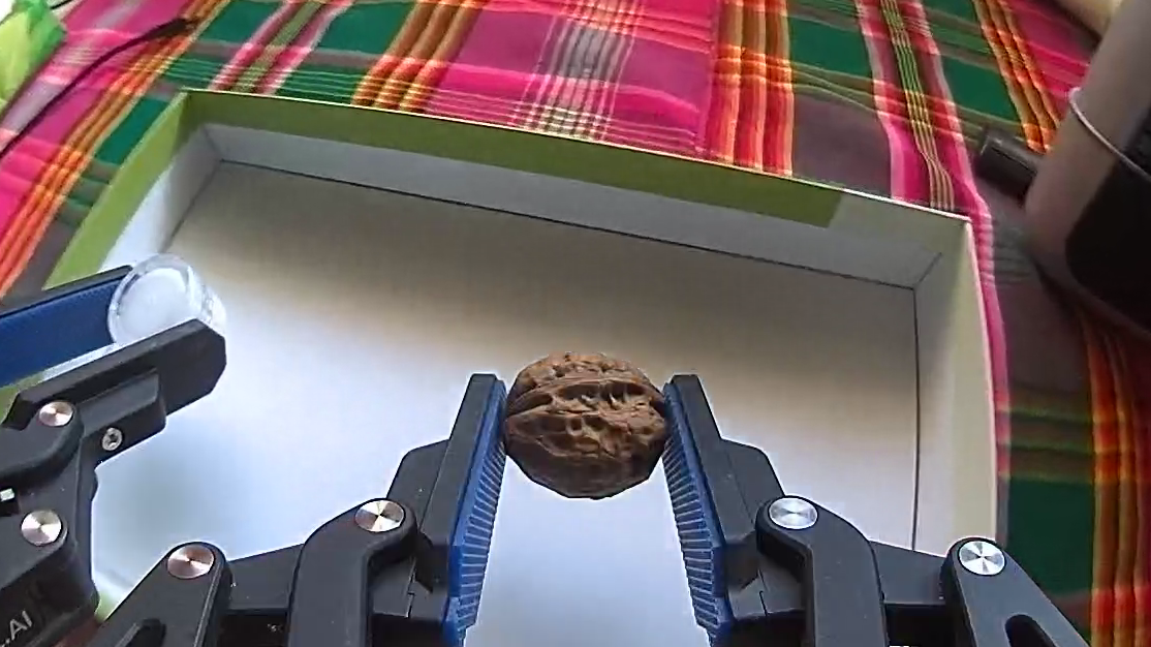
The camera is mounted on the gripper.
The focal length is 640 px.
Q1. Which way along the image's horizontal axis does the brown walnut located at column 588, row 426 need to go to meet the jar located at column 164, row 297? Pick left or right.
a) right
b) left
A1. b)

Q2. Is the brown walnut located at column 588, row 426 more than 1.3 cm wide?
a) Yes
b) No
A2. a)

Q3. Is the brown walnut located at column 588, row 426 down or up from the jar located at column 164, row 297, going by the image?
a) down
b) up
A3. a)

